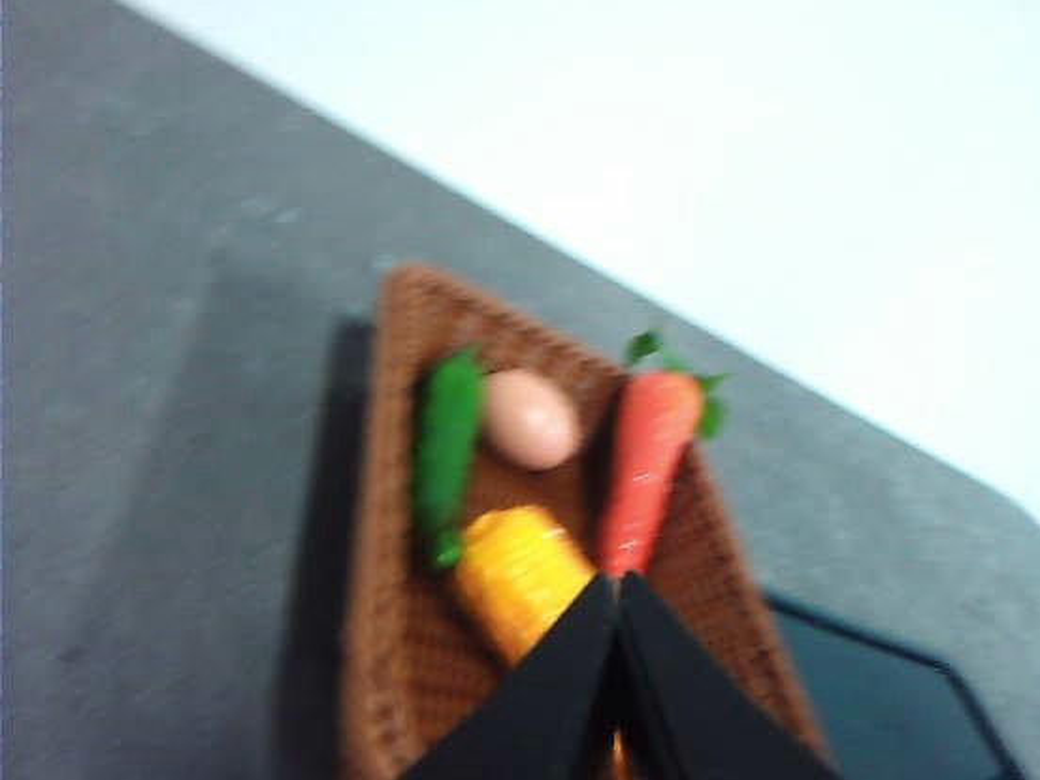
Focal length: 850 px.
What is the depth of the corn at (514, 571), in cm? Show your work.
Real size: about 5.1 cm
Endpoints: (469, 617), (561, 525)
Apparent size = sqrt((561 - 469)^2 + (617 - 525)^2) = 130 px
Depth = focal length * real size / apparent size = 850 * 5.1 / 130 = 33.3 cm
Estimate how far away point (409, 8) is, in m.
0.703
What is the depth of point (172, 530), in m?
0.317
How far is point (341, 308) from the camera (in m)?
0.525
